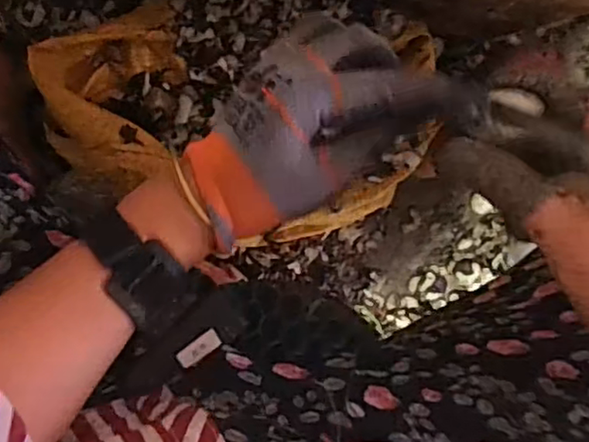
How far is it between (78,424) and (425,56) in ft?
1.36

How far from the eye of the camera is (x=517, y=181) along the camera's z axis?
0.29m

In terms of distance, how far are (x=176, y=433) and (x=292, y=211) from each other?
0.390ft

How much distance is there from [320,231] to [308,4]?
0.922 feet

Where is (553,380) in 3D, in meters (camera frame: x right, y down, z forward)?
(0.132, 0.082, 0.370)

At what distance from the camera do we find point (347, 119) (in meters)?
0.29

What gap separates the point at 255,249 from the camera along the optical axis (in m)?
0.72

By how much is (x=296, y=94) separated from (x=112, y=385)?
0.612 ft

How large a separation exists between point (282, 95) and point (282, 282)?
18.83 inches

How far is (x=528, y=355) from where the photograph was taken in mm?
371

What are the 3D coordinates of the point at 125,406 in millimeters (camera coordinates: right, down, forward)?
(-93, 100, 329)

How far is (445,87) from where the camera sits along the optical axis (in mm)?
294

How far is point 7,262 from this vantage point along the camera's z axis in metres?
0.30

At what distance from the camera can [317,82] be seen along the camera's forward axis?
28.7cm

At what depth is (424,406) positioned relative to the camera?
14.59 inches

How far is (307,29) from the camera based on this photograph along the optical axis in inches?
12.41

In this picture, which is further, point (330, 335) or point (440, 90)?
point (330, 335)

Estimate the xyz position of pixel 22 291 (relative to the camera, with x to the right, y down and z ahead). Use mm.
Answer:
(-132, 35, 280)

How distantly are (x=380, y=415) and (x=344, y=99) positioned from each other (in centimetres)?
18.3

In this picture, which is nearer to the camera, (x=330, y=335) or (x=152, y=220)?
(x=152, y=220)
